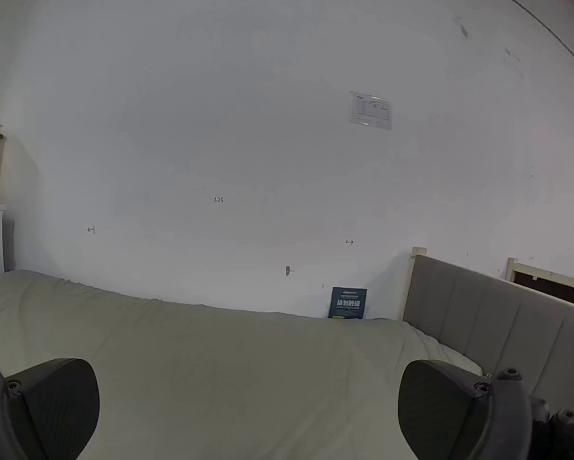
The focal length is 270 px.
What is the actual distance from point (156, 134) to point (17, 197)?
99.7 centimetres

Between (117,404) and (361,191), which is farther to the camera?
(361,191)

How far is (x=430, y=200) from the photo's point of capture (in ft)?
4.161

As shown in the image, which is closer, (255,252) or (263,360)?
(263,360)

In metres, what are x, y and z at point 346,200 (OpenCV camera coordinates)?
(0.277, -0.135, 1.226)

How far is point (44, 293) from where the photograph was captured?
78.5 centimetres

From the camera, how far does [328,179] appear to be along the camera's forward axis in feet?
3.971

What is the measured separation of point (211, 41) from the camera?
1.106 metres

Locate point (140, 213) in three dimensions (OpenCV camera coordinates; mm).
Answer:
(-679, -81, 1128)

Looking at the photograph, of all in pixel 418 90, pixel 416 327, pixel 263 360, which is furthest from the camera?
pixel 418 90

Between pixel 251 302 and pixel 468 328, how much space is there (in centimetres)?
90.6

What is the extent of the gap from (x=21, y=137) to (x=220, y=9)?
1.392m

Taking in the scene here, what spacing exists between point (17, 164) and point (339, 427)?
1974 millimetres

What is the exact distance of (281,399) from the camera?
55.1cm

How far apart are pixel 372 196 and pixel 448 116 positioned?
679 millimetres

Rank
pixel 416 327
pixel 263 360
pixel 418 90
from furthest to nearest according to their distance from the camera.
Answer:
1. pixel 418 90
2. pixel 416 327
3. pixel 263 360

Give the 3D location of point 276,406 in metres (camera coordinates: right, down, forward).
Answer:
(-0.012, 0.395, 0.523)

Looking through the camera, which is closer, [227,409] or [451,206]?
[227,409]

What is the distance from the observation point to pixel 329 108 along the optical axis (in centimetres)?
118.9

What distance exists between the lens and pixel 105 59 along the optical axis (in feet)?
3.440

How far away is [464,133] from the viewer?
4.149 ft

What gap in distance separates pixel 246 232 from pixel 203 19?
115.0 cm

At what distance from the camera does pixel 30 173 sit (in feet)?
3.390
